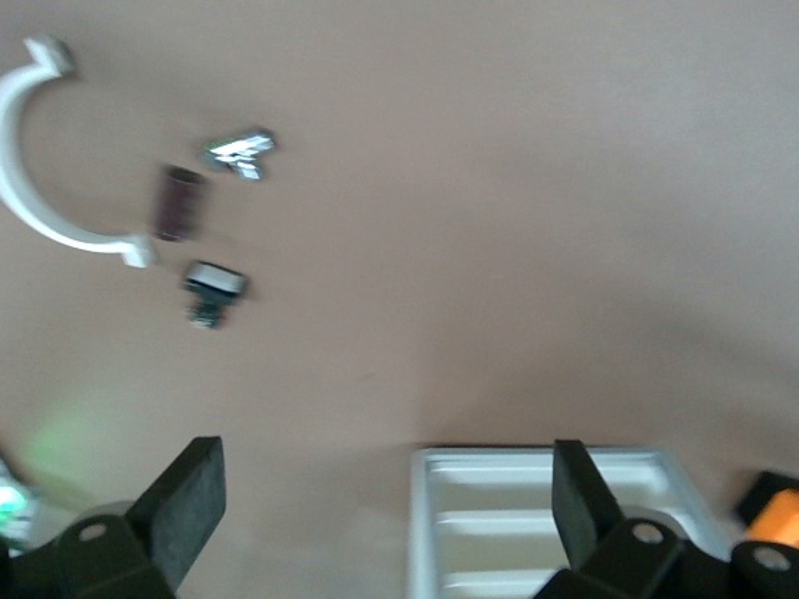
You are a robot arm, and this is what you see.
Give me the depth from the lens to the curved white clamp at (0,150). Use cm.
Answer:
47.0cm
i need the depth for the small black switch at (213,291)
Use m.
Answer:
0.511m
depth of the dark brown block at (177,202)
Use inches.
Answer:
19.2in
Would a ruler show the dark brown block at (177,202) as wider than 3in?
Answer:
no
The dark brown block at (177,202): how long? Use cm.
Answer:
6.6cm
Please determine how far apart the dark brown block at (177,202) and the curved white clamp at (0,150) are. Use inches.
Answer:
6.0in
